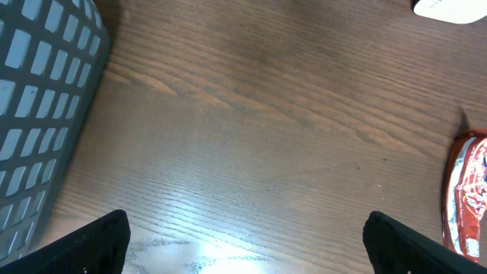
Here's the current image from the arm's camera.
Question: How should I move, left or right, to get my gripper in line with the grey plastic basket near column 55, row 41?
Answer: left

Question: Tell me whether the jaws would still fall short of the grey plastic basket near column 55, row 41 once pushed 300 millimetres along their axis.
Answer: nope

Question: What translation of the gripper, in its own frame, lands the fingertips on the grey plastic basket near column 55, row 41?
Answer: left: 157 millimetres, then up: 55 millimetres, then forward: 146 millimetres

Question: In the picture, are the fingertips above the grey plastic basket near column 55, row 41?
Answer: nope

